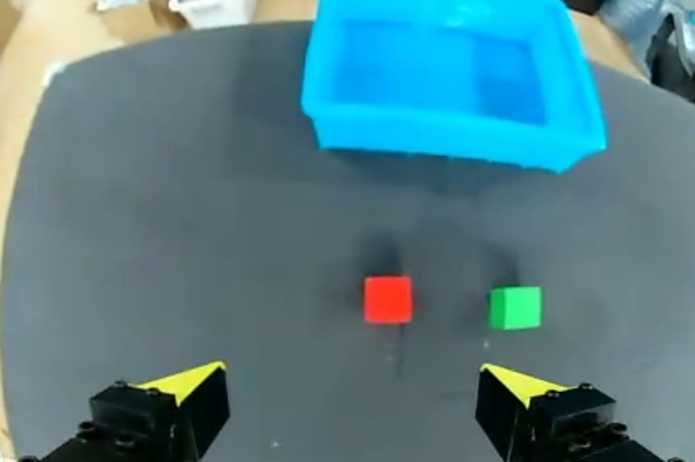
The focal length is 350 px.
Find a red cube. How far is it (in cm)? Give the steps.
Position in the image: (387, 292)
Opposite edges: (364, 299), (412, 299)
Size in pixels = 412 - 364 = 48 px
Physical size: about 3.2 cm
Depth = focal length * physical size / size in pixels = 350 * 3.2 / 48 = 23.3 cm
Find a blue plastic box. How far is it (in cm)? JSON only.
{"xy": [426, 63], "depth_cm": 29.1}
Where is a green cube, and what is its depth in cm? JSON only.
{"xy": [513, 303], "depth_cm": 23.0}
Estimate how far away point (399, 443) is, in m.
0.242
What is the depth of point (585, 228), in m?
0.266
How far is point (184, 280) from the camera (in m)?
0.261
